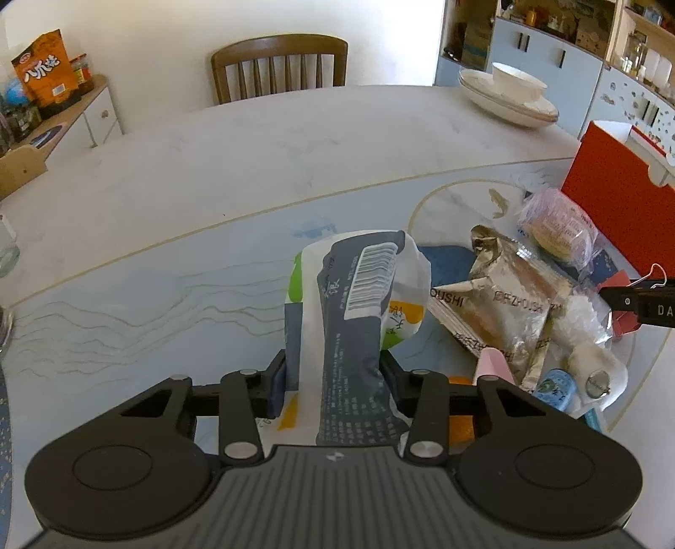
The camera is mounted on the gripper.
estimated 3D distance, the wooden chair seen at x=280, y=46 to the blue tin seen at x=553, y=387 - 1.12 m.
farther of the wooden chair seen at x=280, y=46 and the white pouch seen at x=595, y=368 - The wooden chair.
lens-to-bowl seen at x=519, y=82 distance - 0.38 m.
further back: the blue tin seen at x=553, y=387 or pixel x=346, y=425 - The blue tin seen at x=553, y=387.
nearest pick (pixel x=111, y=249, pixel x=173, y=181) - Pixel x=111, y=249.
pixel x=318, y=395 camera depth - 0.10 m.
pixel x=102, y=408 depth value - 0.15 m.
